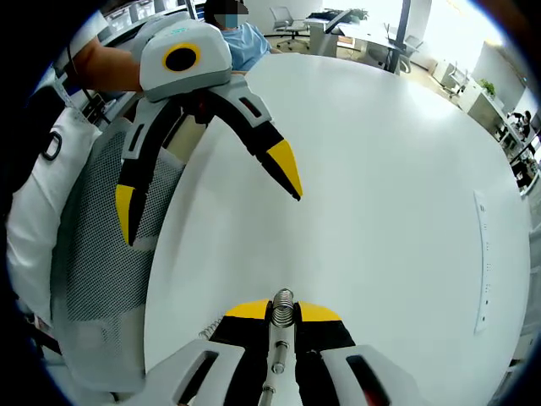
camera-to-spring at pixel (x=283, y=305) distance - 10.3 cm
